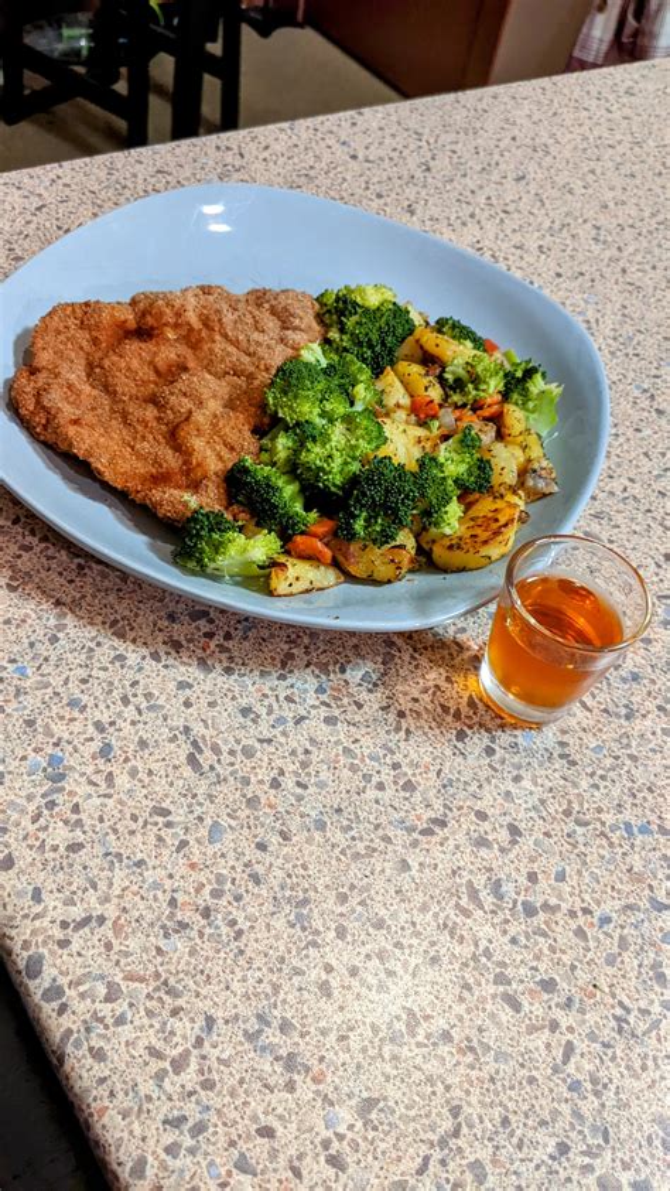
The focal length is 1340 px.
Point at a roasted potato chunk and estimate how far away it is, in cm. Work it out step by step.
Pixel: (478, 535)
Edges: (434, 562), (523, 504)
Size in pixels = √((523 − 434)² + (562 − 504)²) = 106 px
Actual size ≈ 4.4 cm
Distance from the camera = focal length × actual size ÷ size in pixels = 1340 × 4.4 ÷ 106 = 55.6 cm
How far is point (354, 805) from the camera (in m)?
0.498
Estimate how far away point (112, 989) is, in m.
0.444
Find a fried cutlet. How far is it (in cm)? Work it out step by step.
Pixel: (161, 385)
Edges: (23, 422), (320, 337)
Size in pixels = √((320 − 23)² + (422 − 337)²) = 309 px
Actual size ≈ 13.6 cm
Distance from the camera = focal length × actual size ÷ size in pixels = 1340 × 13.6 ÷ 309 = 59.0 cm
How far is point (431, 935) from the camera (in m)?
0.471
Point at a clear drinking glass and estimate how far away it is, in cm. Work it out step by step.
Pixel: (560, 625)
Edges: (503, 715), (608, 548)
Size in pixels = √((608 − 503)² + (715 − 548)²) = 197 px
Actual size ≈ 7.7 cm
Distance from the camera = focal length × actual size ÷ size in pixels = 1340 × 7.7 ÷ 197 = 52.4 cm
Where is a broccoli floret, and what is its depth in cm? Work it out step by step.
Pixel: (224, 546)
Edges: (180, 539), (277, 553)
Size in pixels = √((277 − 180)² + (553 − 539)²) = 98 px
Actual size ≈ 3.9 cm
Distance from the camera = focal length × actual size ÷ size in pixels = 1340 × 3.9 ÷ 98 = 53.3 cm
